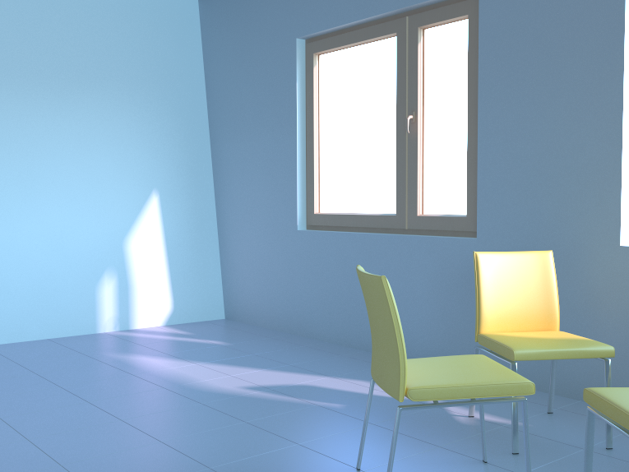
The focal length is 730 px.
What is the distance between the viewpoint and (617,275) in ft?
10.4

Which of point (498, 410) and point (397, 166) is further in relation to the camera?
point (397, 166)

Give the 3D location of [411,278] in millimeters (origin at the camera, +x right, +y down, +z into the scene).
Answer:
(543, 238, 4098)

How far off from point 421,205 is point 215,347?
155 cm

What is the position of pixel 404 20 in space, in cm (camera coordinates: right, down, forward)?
(51, -121, 414)

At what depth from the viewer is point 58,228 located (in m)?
4.86

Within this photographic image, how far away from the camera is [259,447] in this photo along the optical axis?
2.70 meters

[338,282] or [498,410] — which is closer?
[498,410]

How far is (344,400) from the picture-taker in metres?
3.34

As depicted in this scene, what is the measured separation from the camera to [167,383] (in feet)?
11.9

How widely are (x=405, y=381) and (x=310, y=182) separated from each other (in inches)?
112

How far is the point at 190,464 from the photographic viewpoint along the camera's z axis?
2528 mm

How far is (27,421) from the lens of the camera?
3013mm

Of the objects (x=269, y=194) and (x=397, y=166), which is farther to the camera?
(x=269, y=194)

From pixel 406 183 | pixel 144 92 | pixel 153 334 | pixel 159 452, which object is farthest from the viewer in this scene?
pixel 144 92

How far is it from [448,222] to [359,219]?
70 centimetres

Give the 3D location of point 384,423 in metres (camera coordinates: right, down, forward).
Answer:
(0.29, 0.77, 2.99)

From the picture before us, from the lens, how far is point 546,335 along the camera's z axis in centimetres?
293

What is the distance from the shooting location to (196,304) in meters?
5.47

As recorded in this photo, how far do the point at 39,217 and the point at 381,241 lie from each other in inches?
89.4

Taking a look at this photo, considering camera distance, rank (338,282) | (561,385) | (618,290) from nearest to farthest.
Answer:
1. (618,290)
2. (561,385)
3. (338,282)

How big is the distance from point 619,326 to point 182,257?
10.6ft

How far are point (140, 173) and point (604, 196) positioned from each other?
10.8 ft
